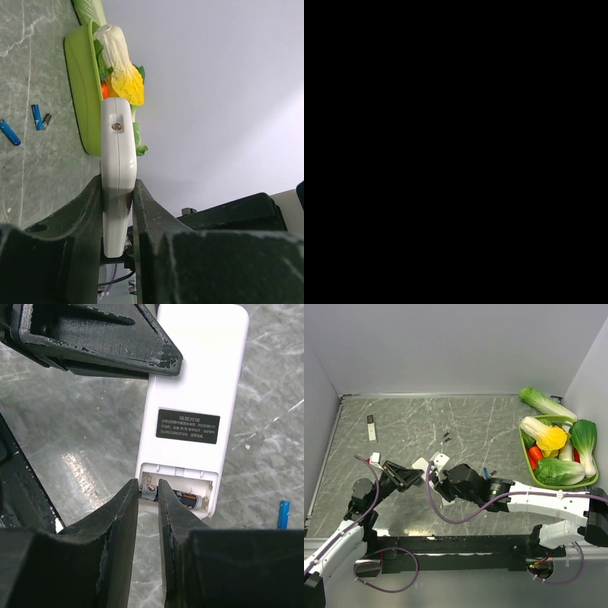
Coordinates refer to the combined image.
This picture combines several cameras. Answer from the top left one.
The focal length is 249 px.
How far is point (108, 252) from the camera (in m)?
0.156
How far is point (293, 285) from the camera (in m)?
0.030
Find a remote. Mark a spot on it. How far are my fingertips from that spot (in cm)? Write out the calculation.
Where the fingertips would meet: pixel (120, 183), depth: about 14.9 cm
Remote: pixel (118, 139), depth: about 12.0 cm
Ahead = object depth - fingertip depth = 12.0 - 14.9 = -2.9 cm
Right of the fingertips: about 0.0 cm
Down from the fingertips: about -2.5 cm
Distance = sqrt(ahead^2 + right^2 + down^2) = sqrt((-2.9)^2 + 0.0^2 + (-2.5)^2) = 3.8 cm
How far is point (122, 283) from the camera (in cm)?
77.9
